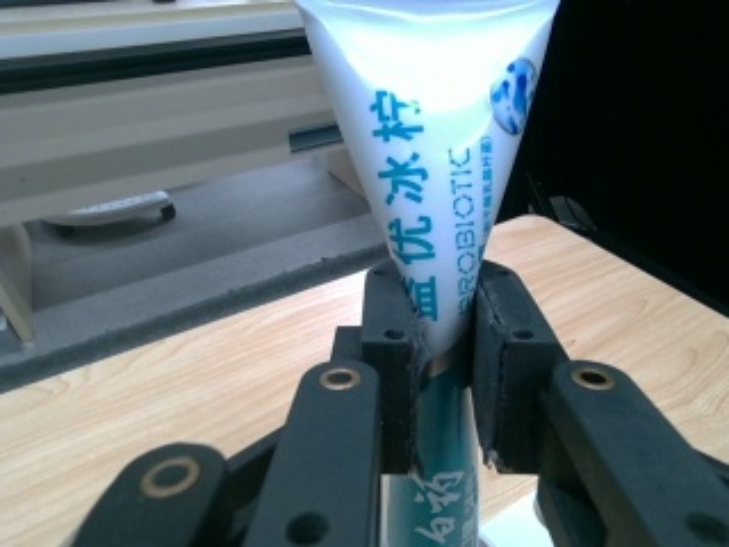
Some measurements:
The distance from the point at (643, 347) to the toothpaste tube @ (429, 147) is 38.9 cm.
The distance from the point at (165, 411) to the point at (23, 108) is 103.8 cm.
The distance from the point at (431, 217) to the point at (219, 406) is 31.9 cm.
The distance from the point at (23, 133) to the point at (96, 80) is 38.5 cm.
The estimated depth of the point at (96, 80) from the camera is 85.8 cm.
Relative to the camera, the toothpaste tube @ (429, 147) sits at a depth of 7.6 cm.
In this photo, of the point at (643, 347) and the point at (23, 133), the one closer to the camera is the point at (643, 347).
